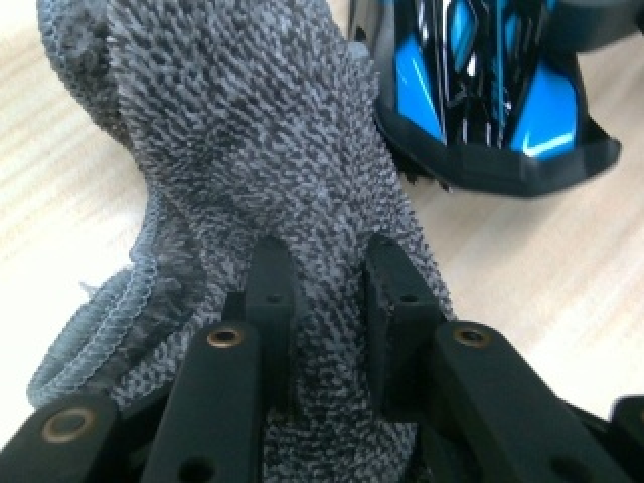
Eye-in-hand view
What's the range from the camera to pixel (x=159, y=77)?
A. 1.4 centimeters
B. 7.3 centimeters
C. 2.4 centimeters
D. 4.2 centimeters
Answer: B. 7.3 centimeters
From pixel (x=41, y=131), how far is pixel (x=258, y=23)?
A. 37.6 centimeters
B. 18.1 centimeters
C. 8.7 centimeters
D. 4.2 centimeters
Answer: C. 8.7 centimeters
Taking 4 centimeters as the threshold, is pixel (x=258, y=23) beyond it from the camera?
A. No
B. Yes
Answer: B. Yes
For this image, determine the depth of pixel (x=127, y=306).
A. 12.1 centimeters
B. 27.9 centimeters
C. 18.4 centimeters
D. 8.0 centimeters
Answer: D. 8.0 centimeters
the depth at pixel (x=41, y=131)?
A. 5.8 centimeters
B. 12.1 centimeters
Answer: B. 12.1 centimeters
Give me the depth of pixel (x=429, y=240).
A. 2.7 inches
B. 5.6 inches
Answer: B. 5.6 inches
